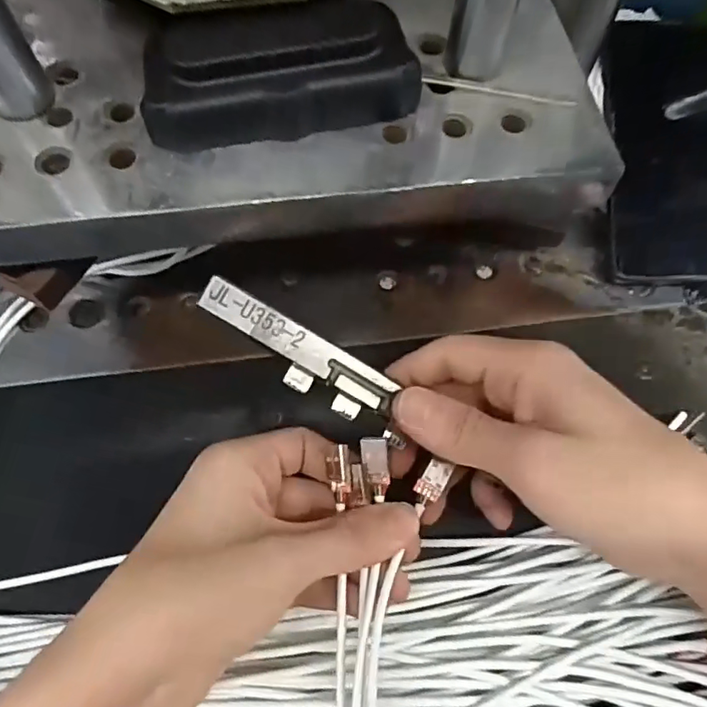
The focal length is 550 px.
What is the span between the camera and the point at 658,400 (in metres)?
0.31

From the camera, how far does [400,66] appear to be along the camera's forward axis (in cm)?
21.0

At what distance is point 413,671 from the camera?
0.23 metres

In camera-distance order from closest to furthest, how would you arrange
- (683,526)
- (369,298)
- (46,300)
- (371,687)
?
1. (683,526)
2. (371,687)
3. (46,300)
4. (369,298)

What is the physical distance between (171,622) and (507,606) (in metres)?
0.14

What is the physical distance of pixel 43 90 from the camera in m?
0.23

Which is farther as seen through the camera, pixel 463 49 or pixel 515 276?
pixel 515 276

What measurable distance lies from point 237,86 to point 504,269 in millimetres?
197

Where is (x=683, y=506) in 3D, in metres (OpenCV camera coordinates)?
(0.111, 0.051, 0.186)

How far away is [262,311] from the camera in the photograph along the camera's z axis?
230mm

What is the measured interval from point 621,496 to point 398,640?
0.12 meters

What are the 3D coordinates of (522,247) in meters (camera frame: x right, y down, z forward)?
(0.105, -0.066, 0.345)

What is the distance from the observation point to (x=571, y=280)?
33.8 centimetres

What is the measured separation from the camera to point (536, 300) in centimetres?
33.4

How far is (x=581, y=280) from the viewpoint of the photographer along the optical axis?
1.105 feet

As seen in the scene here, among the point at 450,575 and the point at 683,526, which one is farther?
the point at 450,575

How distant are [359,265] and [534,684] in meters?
0.23

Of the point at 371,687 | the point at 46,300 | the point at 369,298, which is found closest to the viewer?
the point at 371,687

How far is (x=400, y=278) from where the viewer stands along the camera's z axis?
0.34 m

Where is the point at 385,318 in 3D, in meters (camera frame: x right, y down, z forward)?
(0.019, -0.021, 0.334)

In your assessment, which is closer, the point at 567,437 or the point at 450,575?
the point at 567,437

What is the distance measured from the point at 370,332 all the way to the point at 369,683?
184mm

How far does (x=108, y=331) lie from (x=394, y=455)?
187 millimetres
